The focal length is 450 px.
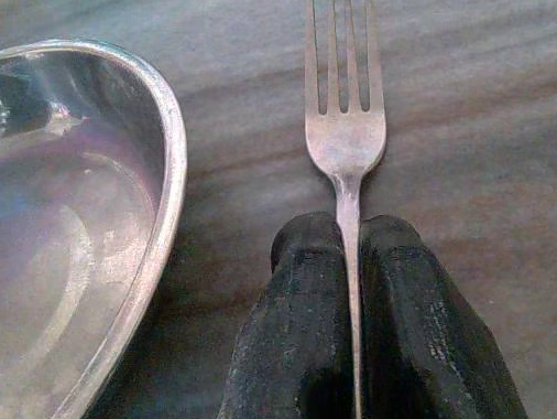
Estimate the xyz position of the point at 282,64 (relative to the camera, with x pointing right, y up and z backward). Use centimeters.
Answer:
(0.1, 4.8, -14.6)

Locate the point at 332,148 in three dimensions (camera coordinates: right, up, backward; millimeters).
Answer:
(14, 16, -118)

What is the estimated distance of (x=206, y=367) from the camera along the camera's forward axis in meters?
0.093

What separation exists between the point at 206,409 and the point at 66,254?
66 millimetres

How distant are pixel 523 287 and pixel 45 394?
106 millimetres

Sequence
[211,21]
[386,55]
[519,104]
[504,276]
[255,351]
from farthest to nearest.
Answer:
[211,21] → [386,55] → [519,104] → [504,276] → [255,351]

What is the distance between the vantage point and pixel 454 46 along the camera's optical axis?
13.0 cm

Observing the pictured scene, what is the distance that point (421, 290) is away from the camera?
7.1 cm

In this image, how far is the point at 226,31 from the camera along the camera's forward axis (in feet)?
0.557

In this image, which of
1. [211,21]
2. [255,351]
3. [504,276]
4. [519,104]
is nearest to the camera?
[255,351]

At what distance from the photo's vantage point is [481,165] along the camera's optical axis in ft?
0.342

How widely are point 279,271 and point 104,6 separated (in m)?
0.194

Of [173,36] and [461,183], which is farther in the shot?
[173,36]

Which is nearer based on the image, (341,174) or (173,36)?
(341,174)

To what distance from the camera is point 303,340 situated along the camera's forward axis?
0.061 metres

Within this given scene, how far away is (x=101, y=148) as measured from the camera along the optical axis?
5.53 inches

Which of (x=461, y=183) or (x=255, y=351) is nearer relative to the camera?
(x=255, y=351)

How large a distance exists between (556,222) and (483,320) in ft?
0.097

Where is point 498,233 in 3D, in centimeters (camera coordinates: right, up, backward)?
(4.7, -0.5, -9.3)

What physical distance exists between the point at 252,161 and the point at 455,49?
2.72 inches

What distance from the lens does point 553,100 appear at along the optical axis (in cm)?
10.9

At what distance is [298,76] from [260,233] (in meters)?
0.057

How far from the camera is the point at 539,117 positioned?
107mm
